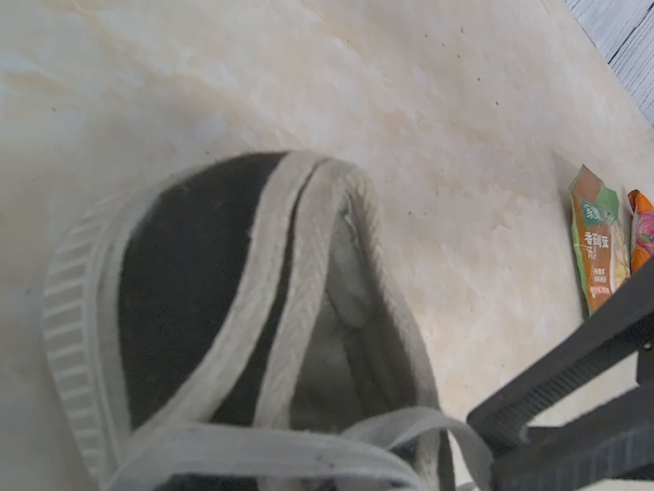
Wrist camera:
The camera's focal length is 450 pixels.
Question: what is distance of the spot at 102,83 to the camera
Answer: It's about 15.8 centimeters away.

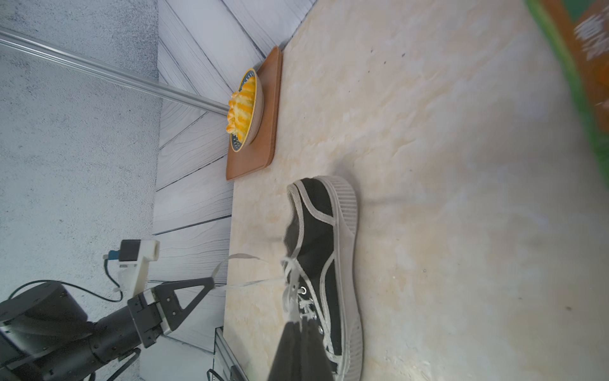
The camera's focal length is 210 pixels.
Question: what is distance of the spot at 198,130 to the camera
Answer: It's about 71.8 centimeters away.

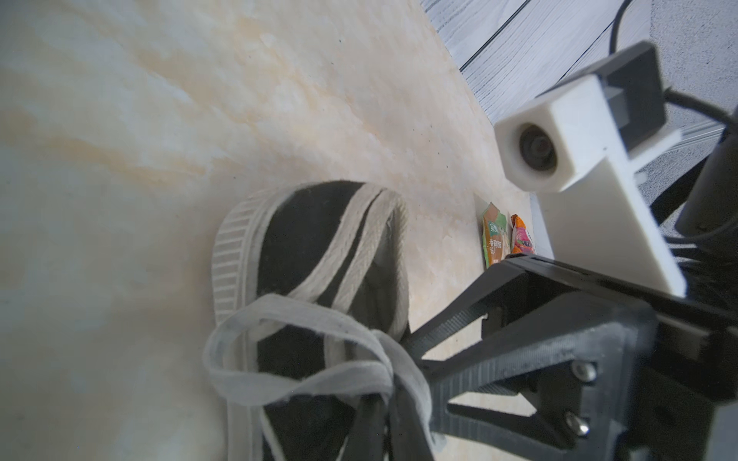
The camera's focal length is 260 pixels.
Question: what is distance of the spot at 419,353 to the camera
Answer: It's about 11.0 centimeters away.

